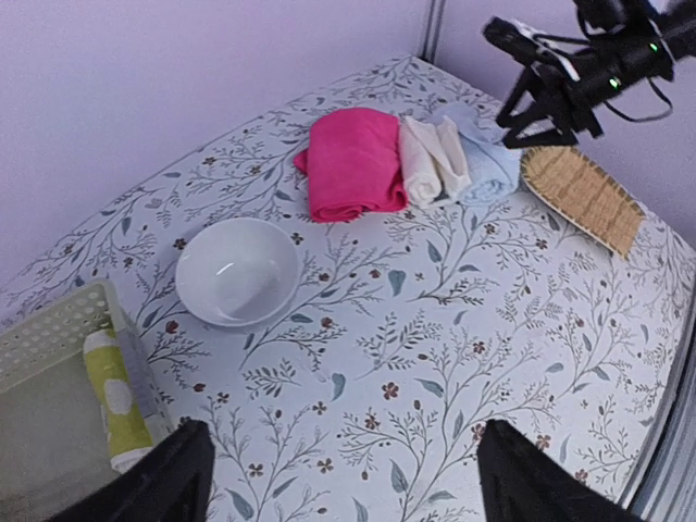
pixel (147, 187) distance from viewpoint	47cm
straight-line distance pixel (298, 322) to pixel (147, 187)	30cm
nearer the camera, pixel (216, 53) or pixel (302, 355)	pixel (302, 355)
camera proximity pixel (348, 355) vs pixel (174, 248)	pixel (348, 355)
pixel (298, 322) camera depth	37cm
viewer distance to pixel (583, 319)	38cm
